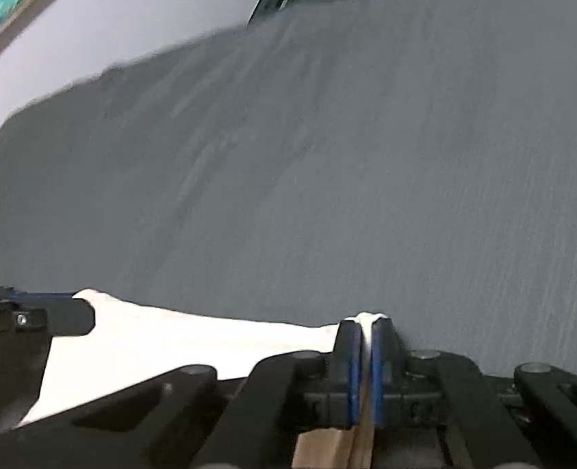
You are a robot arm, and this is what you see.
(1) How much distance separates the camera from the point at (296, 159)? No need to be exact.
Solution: The point at (296, 159) sits about 27 centimeters away.
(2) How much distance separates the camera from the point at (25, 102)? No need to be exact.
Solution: The point at (25, 102) sits about 90 centimeters away.
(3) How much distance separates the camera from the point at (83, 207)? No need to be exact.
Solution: The point at (83, 207) sits about 39 centimeters away.
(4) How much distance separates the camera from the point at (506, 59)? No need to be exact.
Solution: The point at (506, 59) sits about 23 centimeters away.
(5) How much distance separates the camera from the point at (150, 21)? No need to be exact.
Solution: The point at (150, 21) sits about 110 centimeters away.
